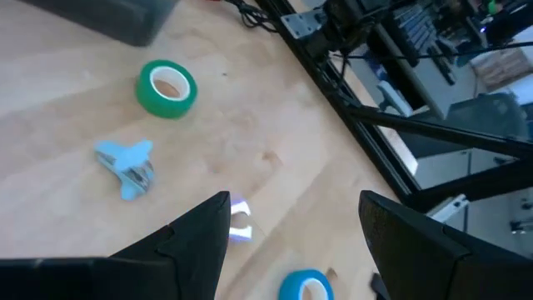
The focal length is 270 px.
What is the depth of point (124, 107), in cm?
27.4
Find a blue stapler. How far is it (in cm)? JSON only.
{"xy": [127, 159], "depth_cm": 21.5}
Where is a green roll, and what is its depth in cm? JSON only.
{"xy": [161, 97], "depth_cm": 27.7}
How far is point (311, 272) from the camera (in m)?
0.302
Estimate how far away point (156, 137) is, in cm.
28.2
